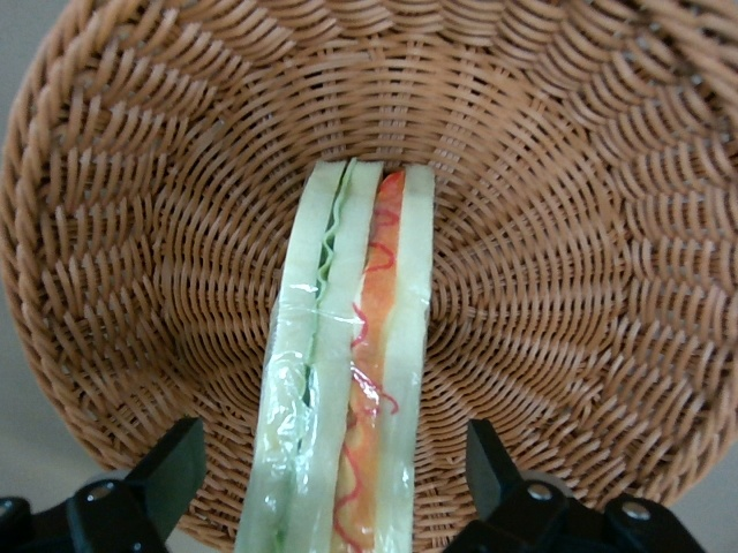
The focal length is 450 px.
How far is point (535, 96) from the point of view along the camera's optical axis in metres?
0.175

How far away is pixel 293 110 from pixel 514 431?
0.192m

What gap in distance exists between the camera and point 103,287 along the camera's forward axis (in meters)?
0.194

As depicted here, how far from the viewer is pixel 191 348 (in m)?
0.226

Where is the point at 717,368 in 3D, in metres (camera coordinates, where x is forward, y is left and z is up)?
(0.172, -0.134, -0.033)

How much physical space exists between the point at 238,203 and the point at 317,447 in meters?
0.114

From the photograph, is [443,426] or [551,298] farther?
[443,426]

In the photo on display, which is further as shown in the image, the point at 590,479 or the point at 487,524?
the point at 590,479

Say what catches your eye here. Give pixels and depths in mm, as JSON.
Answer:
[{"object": "basket", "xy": [138, 230], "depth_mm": 200}, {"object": "sandwich", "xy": [347, 380], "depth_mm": 137}]

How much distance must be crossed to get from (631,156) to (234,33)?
15.4 cm

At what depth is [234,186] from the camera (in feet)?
0.635

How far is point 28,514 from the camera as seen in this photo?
0.334 feet

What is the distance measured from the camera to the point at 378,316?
143 mm

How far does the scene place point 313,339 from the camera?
0.141m

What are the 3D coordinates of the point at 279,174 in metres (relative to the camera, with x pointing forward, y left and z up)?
(0.191, 0.039, 0.046)

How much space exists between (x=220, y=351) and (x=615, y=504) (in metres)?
0.181

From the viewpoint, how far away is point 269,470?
0.130m

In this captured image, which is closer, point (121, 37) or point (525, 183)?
point (121, 37)
